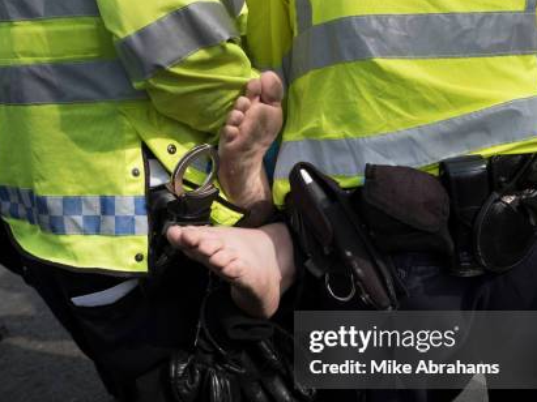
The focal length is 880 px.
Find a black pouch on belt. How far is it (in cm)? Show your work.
Position in the image: (337, 240)
Edges: (293, 169), (380, 308)
Apparent size = √((380 − 293)² + (308 − 169)²) = 164 px
Actual size ≈ 21.6 cm
Depth = focal length × actual size / apparent size = 880 × 21.6 / 164 = 115.9 cm
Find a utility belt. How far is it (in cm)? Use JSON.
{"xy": [434, 213], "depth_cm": 112.2}
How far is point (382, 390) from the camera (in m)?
1.254
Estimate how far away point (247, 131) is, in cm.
120.8
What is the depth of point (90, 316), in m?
1.330
